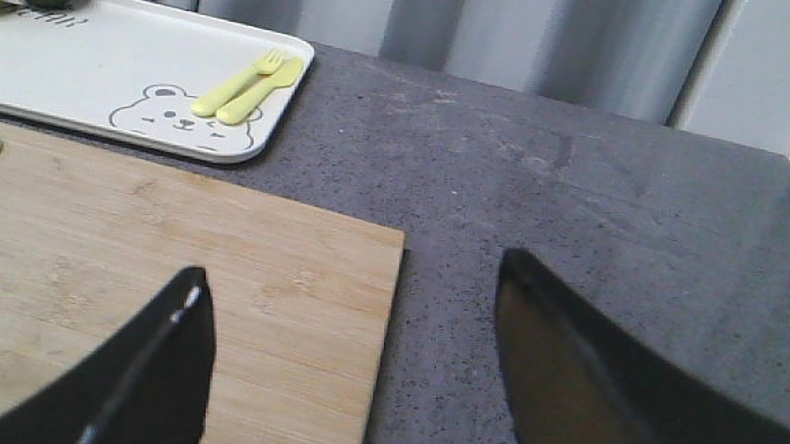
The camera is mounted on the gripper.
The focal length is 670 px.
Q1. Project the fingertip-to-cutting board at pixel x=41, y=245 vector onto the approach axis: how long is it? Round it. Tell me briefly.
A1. The cutting board at pixel x=41, y=245 is 23 cm ahead.

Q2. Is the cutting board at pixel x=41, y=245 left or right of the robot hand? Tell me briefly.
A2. From what I can see, left.

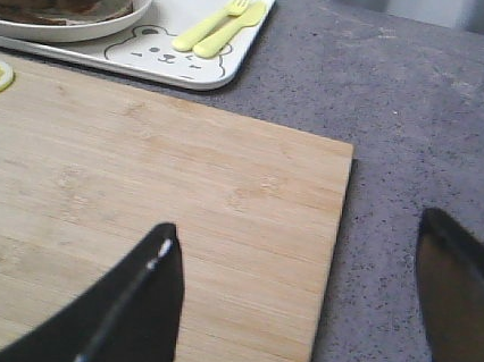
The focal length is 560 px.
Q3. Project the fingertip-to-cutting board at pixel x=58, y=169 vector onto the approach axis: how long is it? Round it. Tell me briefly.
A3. The cutting board is 23 cm ahead.

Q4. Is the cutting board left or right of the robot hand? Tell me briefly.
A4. From what I can see, left.

